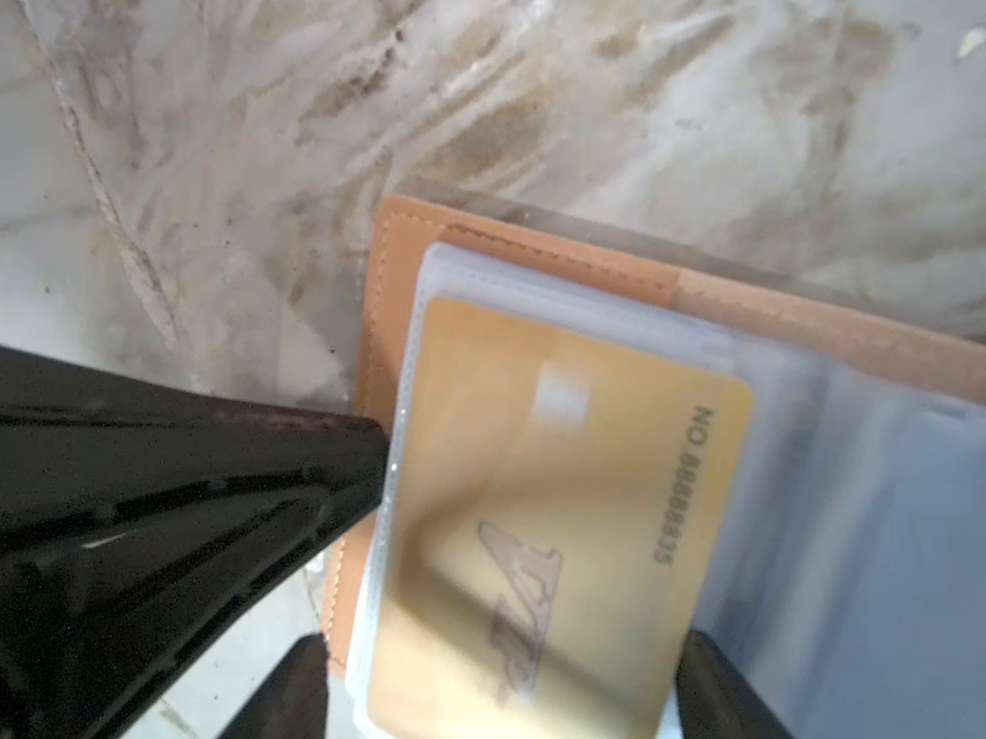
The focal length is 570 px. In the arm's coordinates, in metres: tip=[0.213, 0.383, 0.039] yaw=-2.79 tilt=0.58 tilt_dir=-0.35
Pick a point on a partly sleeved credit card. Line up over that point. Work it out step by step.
Partly sleeved credit card: pixel (544, 538)
Spot straight below the gripper: (515, 652)
Error right in the picture ≈ 0.005 m
Error up in the picture ≈ 0.020 m
Picture right, in the arm's axes = (cos(yaw), sin(yaw)) = (cos(-2.79), sin(-2.79)) = (-0.939, -0.344)
Picture up, in the arm's axes = (-sin(yaw), cos(yaw)) = (0.344, -0.939)
Move = error right * picture right + error up * picture up = 0.005 * (-0.939, -0.344) + 0.020 * (0.344, -0.939) = (0.002, -0.020) m
New position = tip + move = (0.213, 0.383) + (0.002, -0.020) = (0.215, 0.363) m
Length of the move = sqrt(0.002^2 + (-0.020)^2) = 0.02010 m
Lined up before the move (within 0.02 m)? 0.02010 >= 0.02, so no
